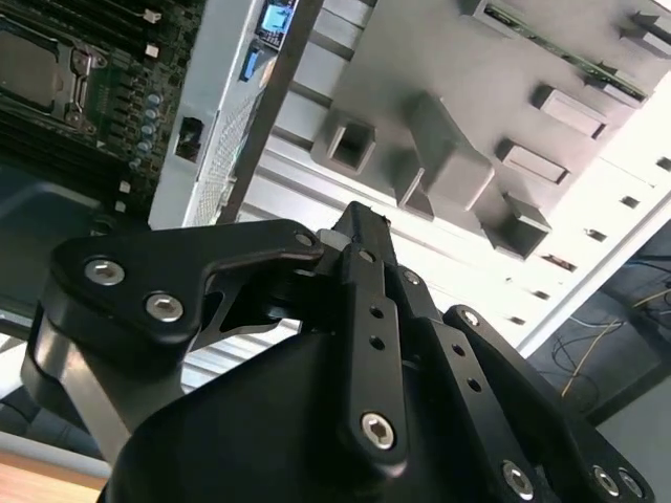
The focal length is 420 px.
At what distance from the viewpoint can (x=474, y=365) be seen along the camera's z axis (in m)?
0.09

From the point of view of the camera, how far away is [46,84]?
31.1 cm

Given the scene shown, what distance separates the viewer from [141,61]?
0.998ft

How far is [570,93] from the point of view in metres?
0.32

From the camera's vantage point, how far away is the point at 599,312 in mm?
1451

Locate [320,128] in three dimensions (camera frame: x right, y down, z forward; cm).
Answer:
(-1.1, -10.0, 34.6)

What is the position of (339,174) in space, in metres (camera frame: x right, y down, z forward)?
(0.005, -0.065, 0.368)

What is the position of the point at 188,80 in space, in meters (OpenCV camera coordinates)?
(-0.059, -0.068, 0.167)

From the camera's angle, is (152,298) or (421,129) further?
(421,129)

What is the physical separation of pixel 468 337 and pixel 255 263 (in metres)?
0.06

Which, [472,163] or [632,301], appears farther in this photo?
[632,301]

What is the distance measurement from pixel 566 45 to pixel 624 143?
0.340 ft

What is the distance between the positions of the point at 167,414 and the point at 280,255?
52mm

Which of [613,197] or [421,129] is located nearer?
[421,129]

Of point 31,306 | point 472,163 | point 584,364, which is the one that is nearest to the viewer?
point 472,163

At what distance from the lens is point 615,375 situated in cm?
161.8

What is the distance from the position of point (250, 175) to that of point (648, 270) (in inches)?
58.36

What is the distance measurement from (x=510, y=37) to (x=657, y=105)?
0.486ft

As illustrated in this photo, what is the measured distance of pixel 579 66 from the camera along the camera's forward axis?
30.1 centimetres

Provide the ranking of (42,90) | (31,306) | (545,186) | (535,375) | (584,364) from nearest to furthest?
(535,375), (31,306), (42,90), (545,186), (584,364)

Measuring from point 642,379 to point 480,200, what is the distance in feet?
5.69

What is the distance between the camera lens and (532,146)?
0.34m

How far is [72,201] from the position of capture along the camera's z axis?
0.36 m
